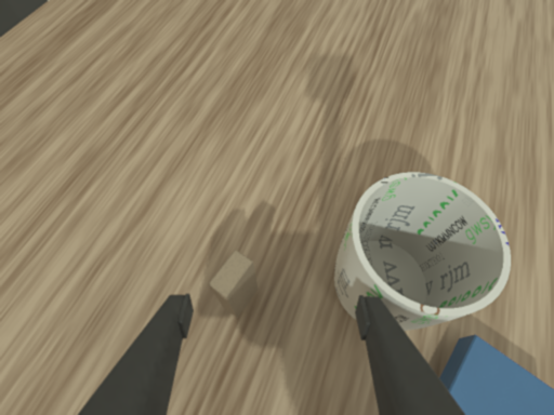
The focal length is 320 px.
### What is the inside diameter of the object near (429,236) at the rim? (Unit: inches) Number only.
2.6

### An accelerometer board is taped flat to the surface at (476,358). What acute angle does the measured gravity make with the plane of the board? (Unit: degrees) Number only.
90

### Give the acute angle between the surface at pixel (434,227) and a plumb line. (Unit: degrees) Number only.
2

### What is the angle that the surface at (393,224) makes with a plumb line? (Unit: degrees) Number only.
5

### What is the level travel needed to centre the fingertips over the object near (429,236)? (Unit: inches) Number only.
3.0

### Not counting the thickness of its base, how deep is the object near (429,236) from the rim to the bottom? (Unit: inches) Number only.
2.9

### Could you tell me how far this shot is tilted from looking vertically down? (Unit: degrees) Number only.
29

